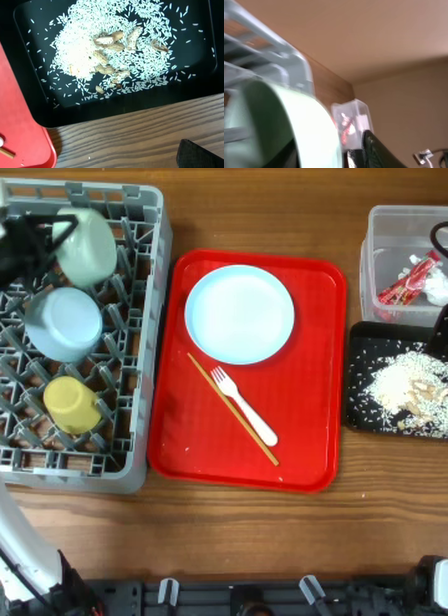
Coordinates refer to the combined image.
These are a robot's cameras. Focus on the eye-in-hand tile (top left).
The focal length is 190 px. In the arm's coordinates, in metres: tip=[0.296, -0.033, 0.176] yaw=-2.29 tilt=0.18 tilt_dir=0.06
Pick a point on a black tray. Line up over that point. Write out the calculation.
Black tray: at (219, 38)
Spot straight below the gripper: (102, 66)
Error right in the image ≈ 0.141 m
Error up in the image ≈ 0.041 m
Image right, in the arm's axes = (cos(yaw), sin(yaw)) = (cos(-2.29), sin(-2.29)) = (-0.659, -0.752)
Image up, in the arm's axes = (-sin(yaw), cos(yaw)) = (0.752, -0.659)
Move = error right · image right + error up · image up = 0.141 · (-0.659, -0.752) + 0.041 · (0.752, -0.659) = (-0.062, -0.133) m
Goal = tip + move = (0.296, -0.033) + (-0.062, -0.133) = (0.234, -0.166) m
Distance to move = √((-0.062)² + (-0.133)²) = 0.147 m
Lined up before moving (within 0.02 m)? 0.147 ≥ 0.02, so no
